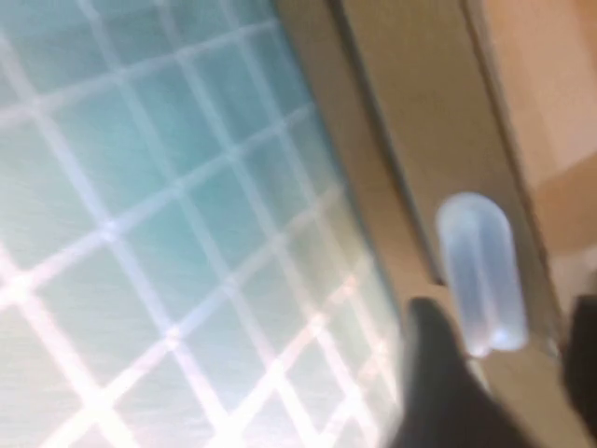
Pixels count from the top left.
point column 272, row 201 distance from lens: 0.290 m
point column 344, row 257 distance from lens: 0.328 m
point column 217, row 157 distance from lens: 0.266 m
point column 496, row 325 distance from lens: 0.132 m
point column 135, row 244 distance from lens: 0.224 m
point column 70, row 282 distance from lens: 0.201 m
